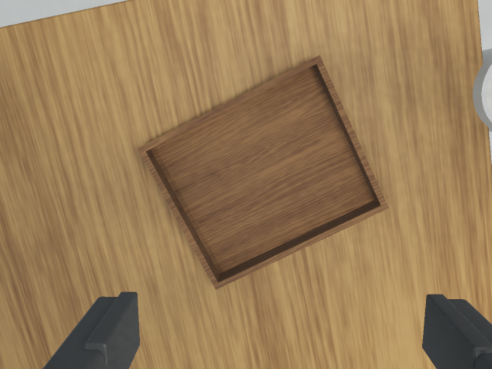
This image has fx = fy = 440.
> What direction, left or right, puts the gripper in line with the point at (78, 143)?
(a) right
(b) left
b
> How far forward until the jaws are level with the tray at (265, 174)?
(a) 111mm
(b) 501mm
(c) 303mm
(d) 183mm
c
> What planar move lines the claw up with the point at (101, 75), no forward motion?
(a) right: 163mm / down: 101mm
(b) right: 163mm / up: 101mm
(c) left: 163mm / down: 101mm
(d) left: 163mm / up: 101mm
d
